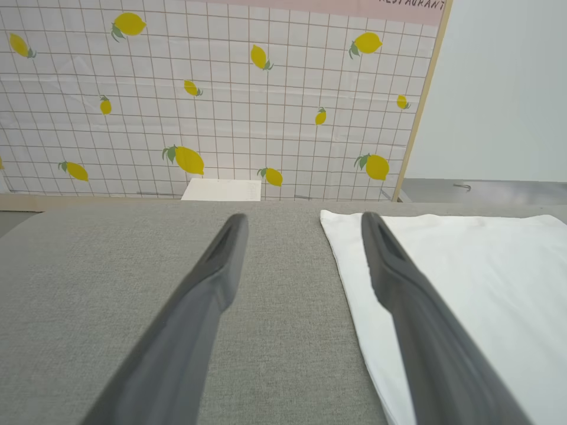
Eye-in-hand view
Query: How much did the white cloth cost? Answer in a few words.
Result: Can't tell from the photo
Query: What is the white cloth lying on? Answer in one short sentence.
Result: The white cloth is lying on the grey surface.
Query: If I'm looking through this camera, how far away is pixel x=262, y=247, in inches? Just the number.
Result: 12.4
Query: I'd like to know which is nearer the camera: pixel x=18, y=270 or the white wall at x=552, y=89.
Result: pixel x=18, y=270
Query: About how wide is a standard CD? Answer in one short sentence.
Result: A standard CD is about 12 centimetres across.
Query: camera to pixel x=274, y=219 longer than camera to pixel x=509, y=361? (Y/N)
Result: Y.
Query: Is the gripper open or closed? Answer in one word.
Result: Open
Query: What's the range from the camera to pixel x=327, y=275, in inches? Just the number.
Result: 11.1
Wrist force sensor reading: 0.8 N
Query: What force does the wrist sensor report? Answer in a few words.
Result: 0.8 N
